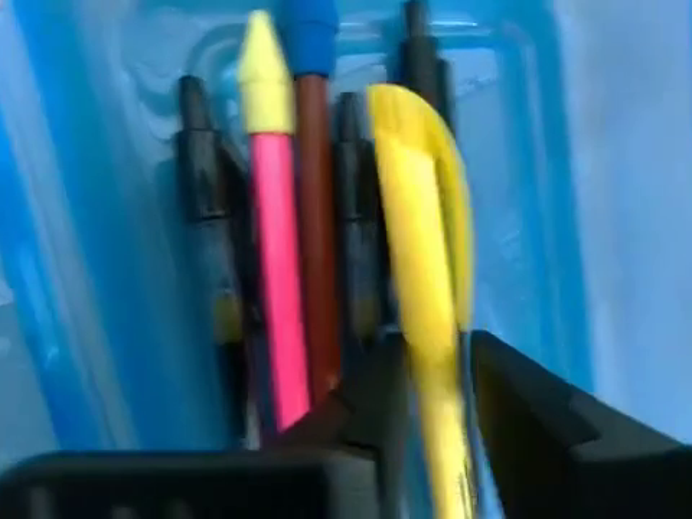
Prompt: quick q: the yellow pen at (424, 260) under 20 centimeters from the cam? Answer in JSON.
Response: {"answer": true}

Prompt: Quick one: depth of the surface at (160, 157) in centimeters? Answer in JSON.
Response: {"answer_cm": 10.6}

Prompt: Identify the one closer to the camera: the surface at (635, 240) or the surface at (129, 277). Answer in JSON.
Response: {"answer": "surface at (129, 277)"}

